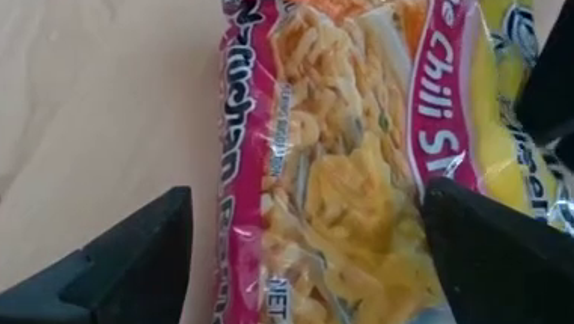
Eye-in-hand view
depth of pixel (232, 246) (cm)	10.0
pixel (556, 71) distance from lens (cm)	12.8
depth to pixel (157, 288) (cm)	8.2
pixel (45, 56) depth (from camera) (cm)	11.5
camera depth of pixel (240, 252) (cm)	9.9
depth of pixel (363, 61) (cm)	11.7
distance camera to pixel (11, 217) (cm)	9.8
